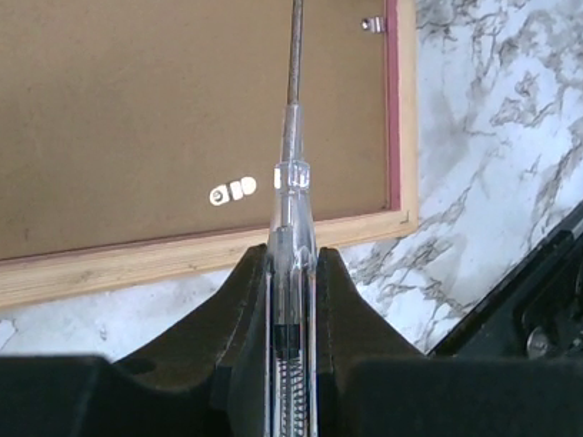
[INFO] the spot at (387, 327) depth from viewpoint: 0.092m.
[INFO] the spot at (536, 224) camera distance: 0.438m.
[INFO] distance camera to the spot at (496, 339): 0.412m.
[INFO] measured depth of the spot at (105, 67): 0.216m.
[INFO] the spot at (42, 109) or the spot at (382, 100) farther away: The spot at (382, 100).
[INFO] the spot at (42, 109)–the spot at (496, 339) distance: 0.344m.
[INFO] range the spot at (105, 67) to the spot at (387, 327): 0.170m.
